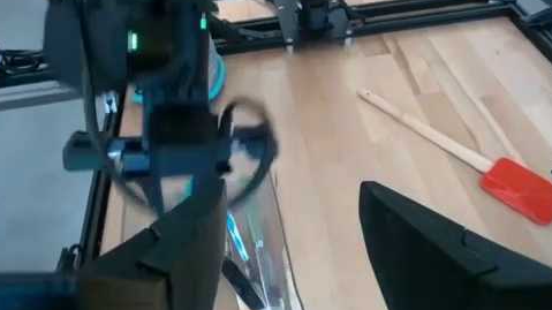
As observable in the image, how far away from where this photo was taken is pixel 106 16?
0.218m

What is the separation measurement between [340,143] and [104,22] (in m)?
0.390

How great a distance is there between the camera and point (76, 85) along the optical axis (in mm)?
234

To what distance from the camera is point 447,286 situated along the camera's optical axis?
0.068 meters

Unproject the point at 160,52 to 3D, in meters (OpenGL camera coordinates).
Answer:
(-0.079, 0.070, -0.250)

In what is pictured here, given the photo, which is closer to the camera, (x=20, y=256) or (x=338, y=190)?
(x=338, y=190)

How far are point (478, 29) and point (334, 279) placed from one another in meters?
0.543

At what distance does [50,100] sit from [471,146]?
2.041 m

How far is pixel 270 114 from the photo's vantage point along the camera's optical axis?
0.593 m

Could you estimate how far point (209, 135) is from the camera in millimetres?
282

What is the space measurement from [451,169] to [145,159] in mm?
398

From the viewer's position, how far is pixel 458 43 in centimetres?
66.6

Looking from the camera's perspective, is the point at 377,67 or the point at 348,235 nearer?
the point at 348,235

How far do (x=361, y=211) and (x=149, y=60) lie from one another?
19.2 cm

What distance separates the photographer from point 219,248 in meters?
0.093

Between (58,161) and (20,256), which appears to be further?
(58,161)

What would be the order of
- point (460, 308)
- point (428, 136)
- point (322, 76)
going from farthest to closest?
point (322, 76) > point (428, 136) > point (460, 308)

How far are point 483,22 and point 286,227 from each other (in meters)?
0.551

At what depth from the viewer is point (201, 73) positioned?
0.308 m

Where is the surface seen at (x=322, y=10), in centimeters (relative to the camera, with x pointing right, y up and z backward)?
(8.0, 25.1, -64.4)

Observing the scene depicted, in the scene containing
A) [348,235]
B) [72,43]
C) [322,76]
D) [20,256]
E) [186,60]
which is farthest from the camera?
[20,256]

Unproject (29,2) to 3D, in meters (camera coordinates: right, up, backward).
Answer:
(-1.658, 1.021, -2.390)

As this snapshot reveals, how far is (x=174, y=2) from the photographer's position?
25.3 cm
